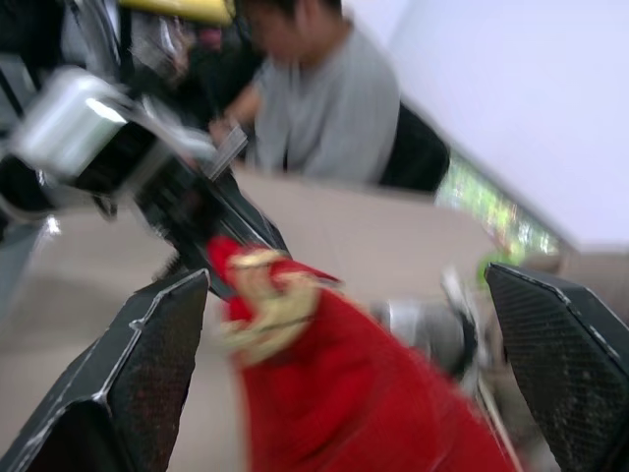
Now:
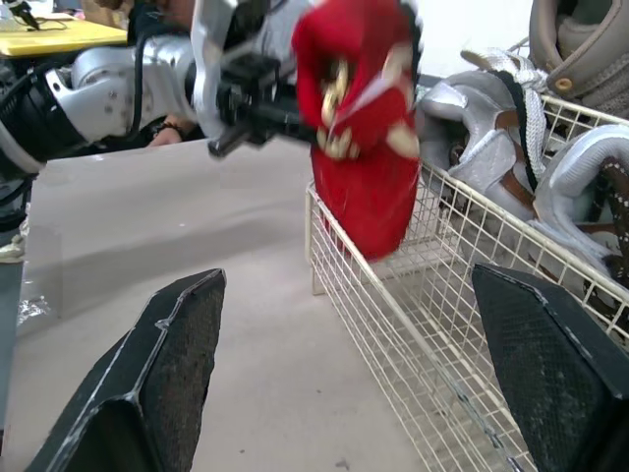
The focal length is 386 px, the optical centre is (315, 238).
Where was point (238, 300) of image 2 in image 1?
hidden
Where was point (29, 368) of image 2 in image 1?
out of view
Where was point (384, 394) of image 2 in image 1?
out of view
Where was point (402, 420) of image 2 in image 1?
out of view
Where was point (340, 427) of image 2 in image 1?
out of view
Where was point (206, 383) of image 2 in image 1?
on the gripper
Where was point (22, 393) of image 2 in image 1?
out of view
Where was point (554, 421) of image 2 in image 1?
on the gripper
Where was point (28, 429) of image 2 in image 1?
out of view
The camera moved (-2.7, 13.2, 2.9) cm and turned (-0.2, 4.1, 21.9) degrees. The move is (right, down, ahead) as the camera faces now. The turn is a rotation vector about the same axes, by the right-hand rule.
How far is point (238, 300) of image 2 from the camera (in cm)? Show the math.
Same point in image 1: hidden, so can't triangulate
Depth: about 32.9 cm
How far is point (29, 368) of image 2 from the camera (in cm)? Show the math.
Same point in image 1: out of view, so can't triangulate
Depth: about 27.4 cm
